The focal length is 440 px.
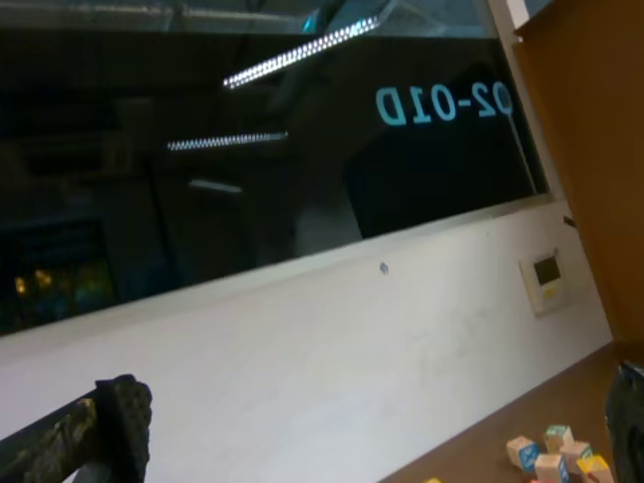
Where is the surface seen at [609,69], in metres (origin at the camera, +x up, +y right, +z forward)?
(0.369, 0.614, 0.868)

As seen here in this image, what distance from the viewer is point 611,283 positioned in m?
0.973

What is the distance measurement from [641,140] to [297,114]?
713 mm

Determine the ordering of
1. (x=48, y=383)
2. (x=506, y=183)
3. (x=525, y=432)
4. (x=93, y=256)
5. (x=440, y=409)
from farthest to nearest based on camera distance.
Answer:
(x=506, y=183) > (x=440, y=409) > (x=525, y=432) > (x=93, y=256) > (x=48, y=383)

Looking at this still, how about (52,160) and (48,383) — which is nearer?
(48,383)

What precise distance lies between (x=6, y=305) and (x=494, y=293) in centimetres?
81.0

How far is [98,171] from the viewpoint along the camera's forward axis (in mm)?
650

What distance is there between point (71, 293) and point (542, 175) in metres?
0.998

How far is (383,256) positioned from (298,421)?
311 mm

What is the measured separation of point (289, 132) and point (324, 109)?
91 mm

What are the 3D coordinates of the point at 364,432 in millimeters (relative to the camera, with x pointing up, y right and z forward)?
(-315, 71, 711)

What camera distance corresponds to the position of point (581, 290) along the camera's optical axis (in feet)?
3.251

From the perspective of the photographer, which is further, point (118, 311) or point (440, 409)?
point (440, 409)

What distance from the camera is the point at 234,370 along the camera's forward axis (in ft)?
2.137

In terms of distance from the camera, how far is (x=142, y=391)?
0.308ft

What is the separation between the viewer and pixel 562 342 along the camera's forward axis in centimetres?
94.0

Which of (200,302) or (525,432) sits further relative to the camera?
(525,432)

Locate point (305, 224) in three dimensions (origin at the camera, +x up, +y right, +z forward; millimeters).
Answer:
(29, -27, 760)

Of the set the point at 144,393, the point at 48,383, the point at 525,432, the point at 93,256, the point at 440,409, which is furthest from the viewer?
the point at 440,409

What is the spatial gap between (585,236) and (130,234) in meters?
0.982

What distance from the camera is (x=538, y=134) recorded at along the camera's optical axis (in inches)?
40.92

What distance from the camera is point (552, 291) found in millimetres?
931

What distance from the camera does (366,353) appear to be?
739 millimetres
